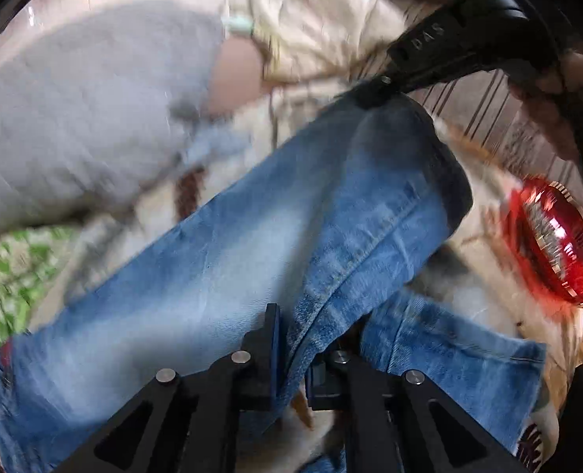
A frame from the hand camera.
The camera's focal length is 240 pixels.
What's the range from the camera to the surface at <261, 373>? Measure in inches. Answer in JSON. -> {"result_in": 2.8}
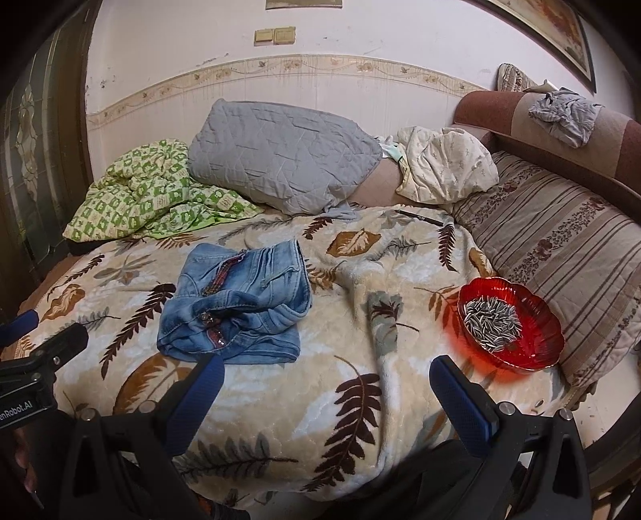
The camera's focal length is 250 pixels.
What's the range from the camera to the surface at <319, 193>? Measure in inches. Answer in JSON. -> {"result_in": 23.9}
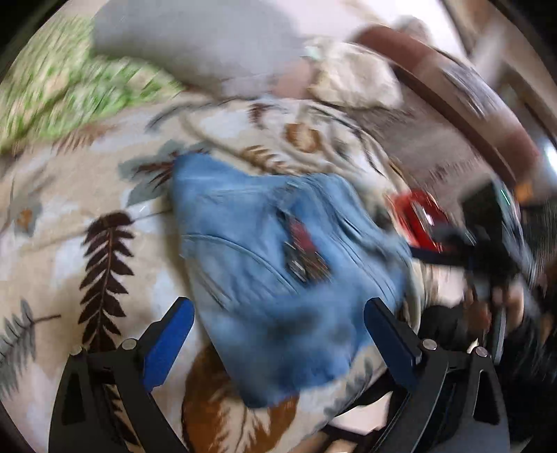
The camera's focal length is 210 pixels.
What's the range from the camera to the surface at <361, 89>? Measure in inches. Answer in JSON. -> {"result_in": 23.2}
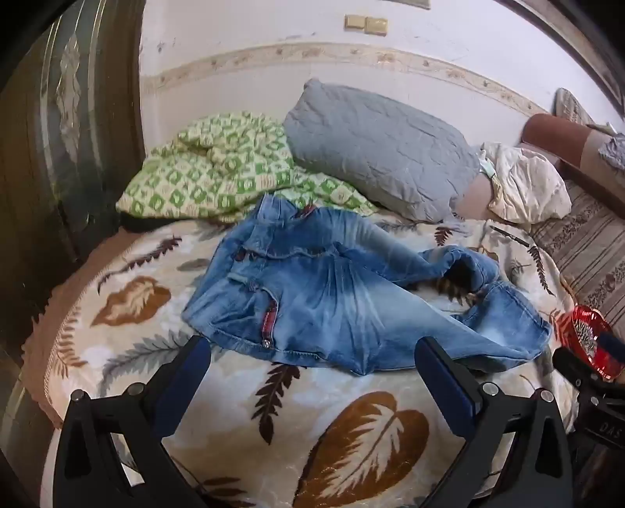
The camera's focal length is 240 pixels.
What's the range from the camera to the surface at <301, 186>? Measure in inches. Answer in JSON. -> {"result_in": 23.4}
